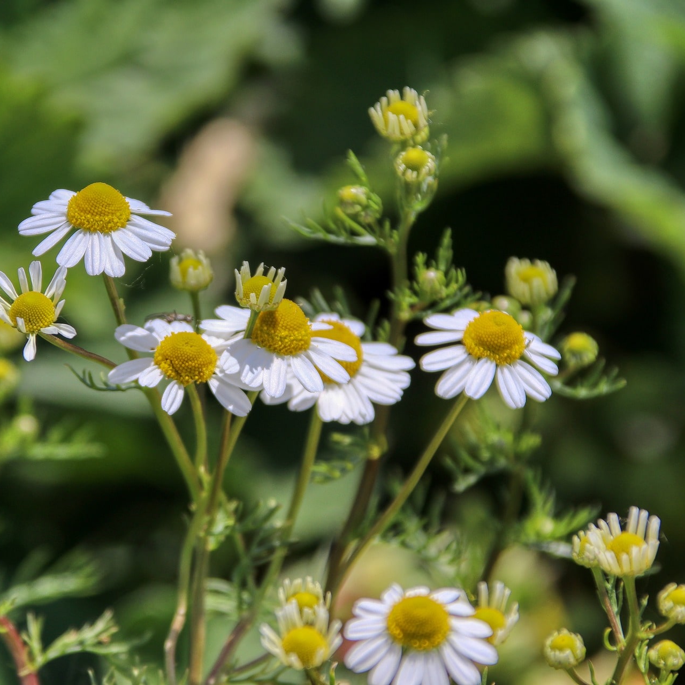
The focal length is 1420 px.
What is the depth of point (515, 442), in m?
0.240
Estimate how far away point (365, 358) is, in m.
0.215
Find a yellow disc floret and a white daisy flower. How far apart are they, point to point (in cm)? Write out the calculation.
Yellow disc floret: at (495, 338), depth ~ 20.0 cm
White daisy flower: at (281, 348), depth ~ 19.6 cm
Offset across the image ~ 3.0 cm
Depth offset = 20.0 - 19.6 = 0.4 cm
Straight-line distance = sqrt(offset across the image**2 + depth offset**2) = sqrt(3.0**2 + 0.4**2) = 3.0 cm
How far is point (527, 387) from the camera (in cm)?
19.9
